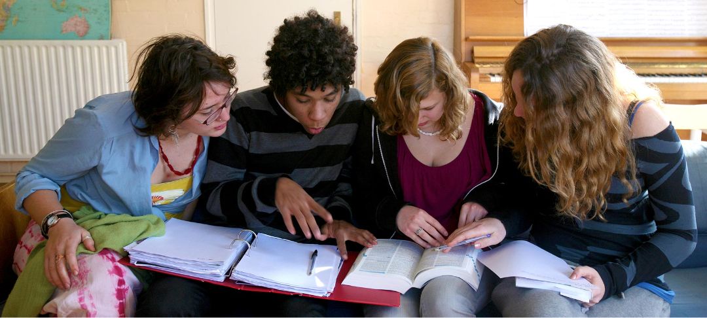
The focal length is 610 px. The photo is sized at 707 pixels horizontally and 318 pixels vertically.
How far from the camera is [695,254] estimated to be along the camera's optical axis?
1896 millimetres

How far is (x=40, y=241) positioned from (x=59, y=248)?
141 mm

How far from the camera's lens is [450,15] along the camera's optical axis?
3855 mm

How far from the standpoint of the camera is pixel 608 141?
1.40 m

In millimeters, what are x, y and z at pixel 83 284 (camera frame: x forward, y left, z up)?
(1391, 616, -286)

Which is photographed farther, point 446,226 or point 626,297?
point 446,226

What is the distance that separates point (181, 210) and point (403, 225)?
0.64 m

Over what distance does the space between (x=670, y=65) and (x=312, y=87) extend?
9.26 ft

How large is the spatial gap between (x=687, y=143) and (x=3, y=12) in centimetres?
362

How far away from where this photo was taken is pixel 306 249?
1596 millimetres

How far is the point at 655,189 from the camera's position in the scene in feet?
4.69

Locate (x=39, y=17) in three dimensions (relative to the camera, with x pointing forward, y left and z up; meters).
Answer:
(3.61, 1.86, 0.84)

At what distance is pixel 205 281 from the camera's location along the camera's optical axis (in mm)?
1414

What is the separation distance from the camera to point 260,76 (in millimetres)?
3945

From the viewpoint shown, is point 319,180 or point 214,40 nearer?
point 319,180

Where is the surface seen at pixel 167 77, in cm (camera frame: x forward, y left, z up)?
(152, 46, 20)

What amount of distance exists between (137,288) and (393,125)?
2.54 ft

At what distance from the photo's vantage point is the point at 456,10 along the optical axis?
12.4 ft

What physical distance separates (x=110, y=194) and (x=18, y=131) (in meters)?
2.56

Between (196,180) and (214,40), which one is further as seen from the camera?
(214,40)

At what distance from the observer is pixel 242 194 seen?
1641mm

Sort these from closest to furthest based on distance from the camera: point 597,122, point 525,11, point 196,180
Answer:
point 597,122 < point 196,180 < point 525,11

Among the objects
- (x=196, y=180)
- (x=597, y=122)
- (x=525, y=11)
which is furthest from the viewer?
(x=525, y=11)
